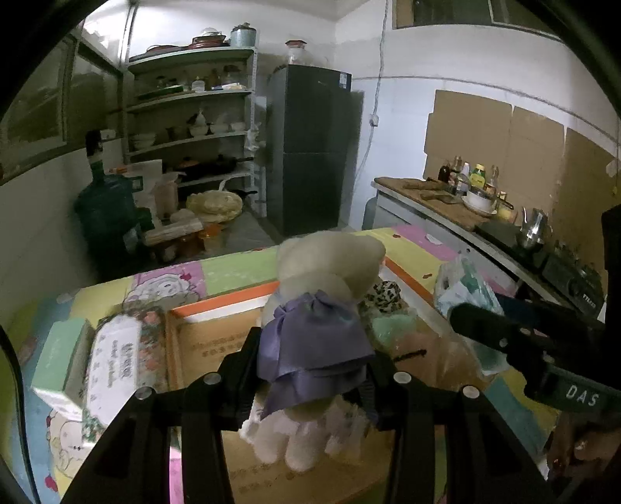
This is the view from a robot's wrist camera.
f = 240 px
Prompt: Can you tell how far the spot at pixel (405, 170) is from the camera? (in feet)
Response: 5.1 ft

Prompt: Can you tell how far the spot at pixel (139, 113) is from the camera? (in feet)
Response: 4.0 ft

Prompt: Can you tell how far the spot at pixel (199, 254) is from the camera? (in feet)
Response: 2.9 ft

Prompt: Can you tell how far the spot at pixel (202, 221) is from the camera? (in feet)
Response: 2.9 ft

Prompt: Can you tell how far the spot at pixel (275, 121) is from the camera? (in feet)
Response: 5.3 ft

